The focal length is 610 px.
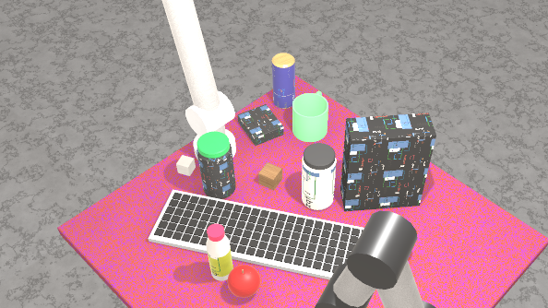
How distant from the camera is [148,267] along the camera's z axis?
119.3 centimetres

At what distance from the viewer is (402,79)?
9.503 feet

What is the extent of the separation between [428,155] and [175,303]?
552mm

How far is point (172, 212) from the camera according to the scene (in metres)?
1.262

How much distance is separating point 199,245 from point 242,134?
33.0cm

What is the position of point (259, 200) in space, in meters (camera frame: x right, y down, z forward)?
(-0.030, 0.099, 1.299)

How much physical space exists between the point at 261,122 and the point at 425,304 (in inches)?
25.57

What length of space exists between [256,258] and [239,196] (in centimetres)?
17.2

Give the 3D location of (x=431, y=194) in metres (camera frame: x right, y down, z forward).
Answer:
(0.338, 0.086, 1.297)

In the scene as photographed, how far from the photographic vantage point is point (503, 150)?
2.564 meters

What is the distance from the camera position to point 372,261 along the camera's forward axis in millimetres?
765

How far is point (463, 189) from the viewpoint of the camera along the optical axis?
1.303 metres

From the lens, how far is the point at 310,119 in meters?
1.360

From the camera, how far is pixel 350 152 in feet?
3.739

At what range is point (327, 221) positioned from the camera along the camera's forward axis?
123.8cm

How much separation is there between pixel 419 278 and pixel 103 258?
24.16 inches

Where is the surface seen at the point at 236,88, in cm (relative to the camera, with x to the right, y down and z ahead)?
(-17.3, -30.3, 287.8)
